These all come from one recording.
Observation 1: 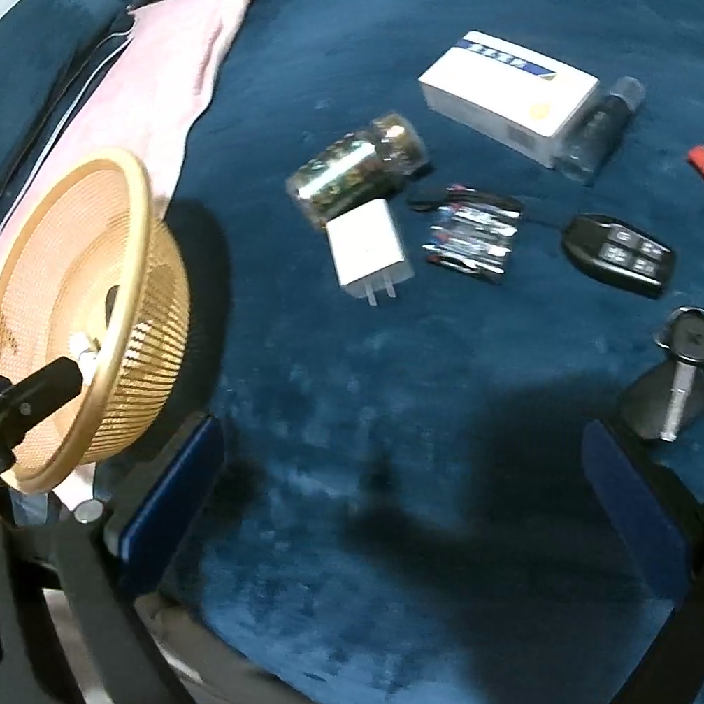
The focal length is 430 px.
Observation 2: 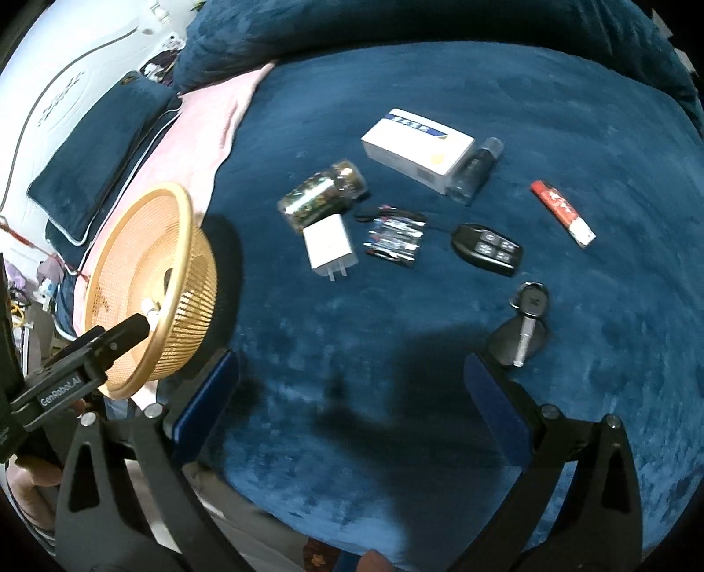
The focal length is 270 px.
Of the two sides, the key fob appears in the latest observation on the right.
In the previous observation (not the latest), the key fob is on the right.
